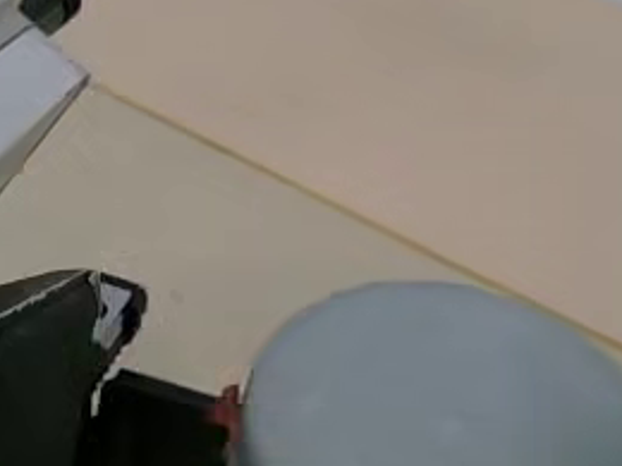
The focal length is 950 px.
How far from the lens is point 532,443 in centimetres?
11.3

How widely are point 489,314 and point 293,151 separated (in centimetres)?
28.9

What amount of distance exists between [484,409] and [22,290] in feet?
0.191

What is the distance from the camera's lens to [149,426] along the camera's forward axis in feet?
0.505

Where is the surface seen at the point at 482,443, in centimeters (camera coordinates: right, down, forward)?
(2.0, 2.5, 11.2)

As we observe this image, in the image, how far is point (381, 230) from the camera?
0.375 m

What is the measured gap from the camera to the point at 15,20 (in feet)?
0.373

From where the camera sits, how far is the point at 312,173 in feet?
1.314

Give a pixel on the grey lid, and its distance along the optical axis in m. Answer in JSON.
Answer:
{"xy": [450, 440], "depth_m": 0.112}

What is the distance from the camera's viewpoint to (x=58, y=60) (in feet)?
0.385

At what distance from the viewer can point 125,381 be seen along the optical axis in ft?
0.504

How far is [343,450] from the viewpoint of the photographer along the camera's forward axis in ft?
0.358

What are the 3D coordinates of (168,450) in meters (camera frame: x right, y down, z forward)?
(-0.023, 0.035, 0.155)
